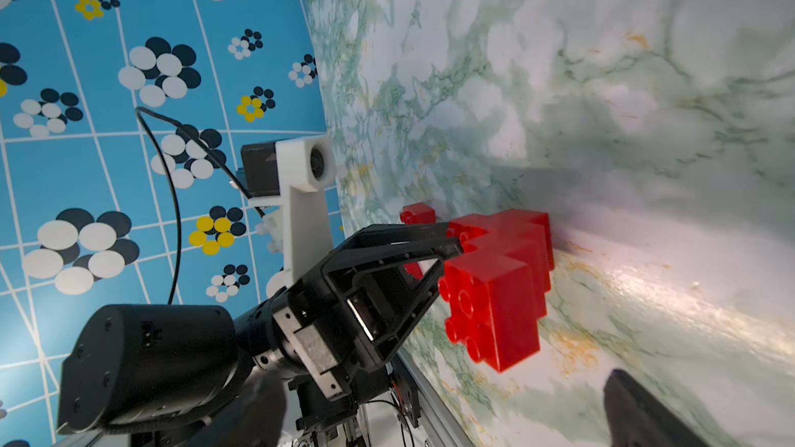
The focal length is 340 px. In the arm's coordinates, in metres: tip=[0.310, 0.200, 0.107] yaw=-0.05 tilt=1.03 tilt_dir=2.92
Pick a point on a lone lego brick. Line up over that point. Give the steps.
Lone lego brick: pixel (417, 213)
Spot straight below the gripper: (642, 285)
Gap right in the picture ≈ -0.183 m
Gap up in the picture ≈ -0.027 m (measured in the arm's xy plane; from this camera angle, the point appears above the landing spot)
Picture right, in the arm's axes = (cos(yaw), sin(yaw)) = (cos(-0.05), sin(-0.05)) = (0.999, -0.050)
Picture up, in the arm's axes = (-sin(yaw), cos(yaw)) = (0.050, 0.999)
Move = gap right × picture right + gap up × picture up = -0.183 × (0.999, -0.050) + (-0.027) × (0.050, 0.999) = (-0.184, -0.018) m
Target = tip + move = (0.310, 0.200) + (-0.184, -0.018) = (0.126, 0.182) m
Distance to move = √((-0.184)² + (-0.018)²) = 0.185 m
Lined up to begin with (within 0.02 m)? 0.185 ≥ 0.02, so no
